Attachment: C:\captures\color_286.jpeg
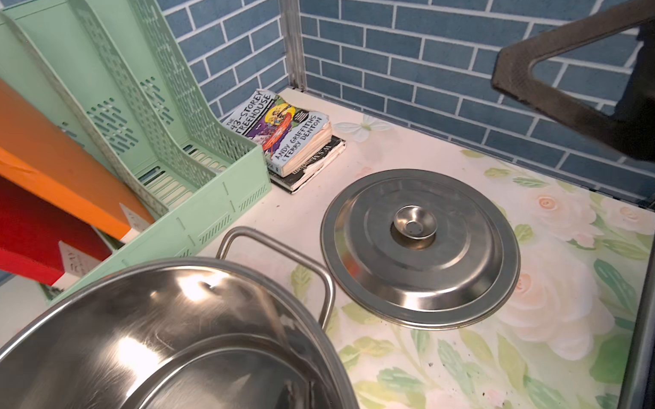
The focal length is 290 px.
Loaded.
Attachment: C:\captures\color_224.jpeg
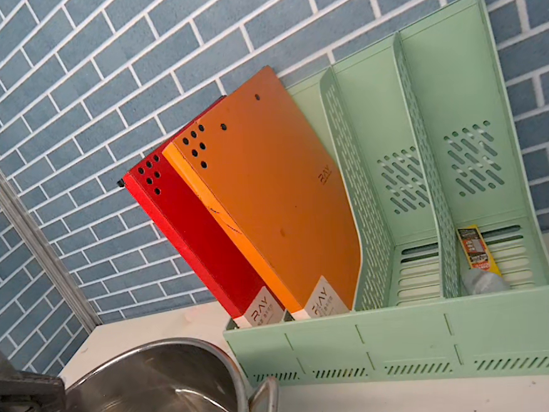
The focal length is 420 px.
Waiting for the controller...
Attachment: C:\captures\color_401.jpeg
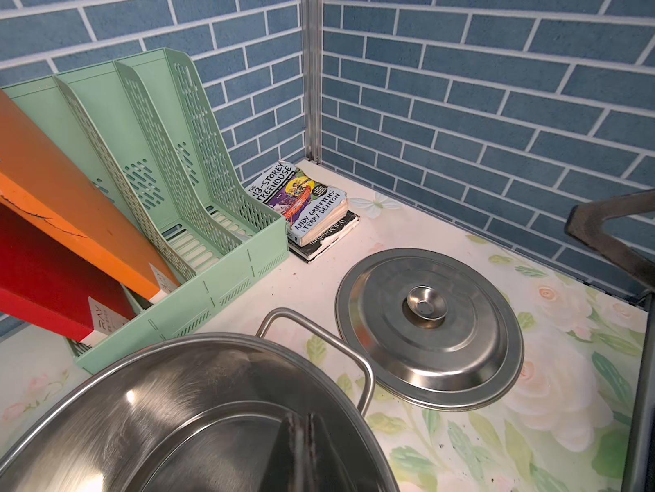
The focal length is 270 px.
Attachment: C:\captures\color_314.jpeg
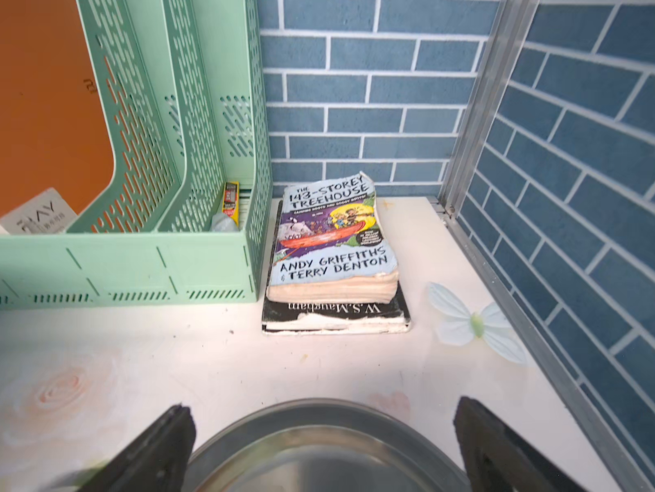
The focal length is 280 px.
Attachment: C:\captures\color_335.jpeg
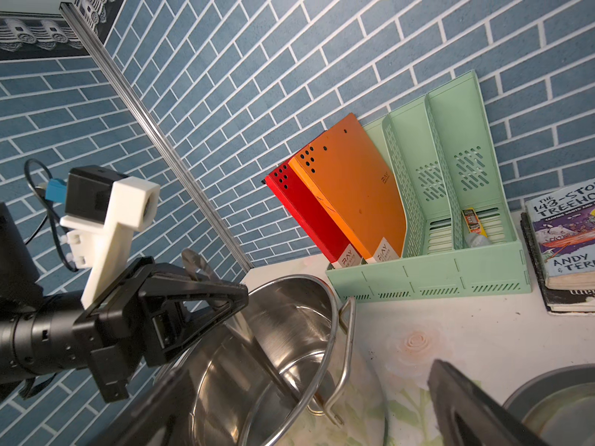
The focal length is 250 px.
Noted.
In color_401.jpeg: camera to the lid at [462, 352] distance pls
About 382 mm.

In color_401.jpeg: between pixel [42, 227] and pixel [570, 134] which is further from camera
Pixel [570, 134].

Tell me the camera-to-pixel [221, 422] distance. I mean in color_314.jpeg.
About 219 mm.

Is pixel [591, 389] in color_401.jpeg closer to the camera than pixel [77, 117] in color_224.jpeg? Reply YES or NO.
YES.

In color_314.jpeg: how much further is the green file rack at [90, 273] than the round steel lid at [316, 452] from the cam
About 75 mm.

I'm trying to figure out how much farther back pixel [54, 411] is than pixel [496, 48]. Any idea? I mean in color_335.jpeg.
About 141 mm.

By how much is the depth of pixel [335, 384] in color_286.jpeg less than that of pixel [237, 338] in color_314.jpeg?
123 mm.

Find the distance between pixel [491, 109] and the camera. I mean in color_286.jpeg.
About 558 mm.

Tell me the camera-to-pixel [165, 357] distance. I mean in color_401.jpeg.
About 208 mm.

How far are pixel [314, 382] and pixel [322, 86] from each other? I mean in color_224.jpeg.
About 335 mm.

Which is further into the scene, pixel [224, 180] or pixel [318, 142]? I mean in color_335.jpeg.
Pixel [224, 180].

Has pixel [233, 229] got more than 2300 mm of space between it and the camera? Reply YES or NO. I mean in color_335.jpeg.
NO.

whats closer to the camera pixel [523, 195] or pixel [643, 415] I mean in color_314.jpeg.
Pixel [643, 415].

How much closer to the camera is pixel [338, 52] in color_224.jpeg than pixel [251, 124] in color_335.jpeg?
125 mm.

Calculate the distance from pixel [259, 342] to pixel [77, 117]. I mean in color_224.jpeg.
About 524 mm.

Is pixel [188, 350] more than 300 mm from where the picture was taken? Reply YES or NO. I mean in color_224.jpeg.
YES.

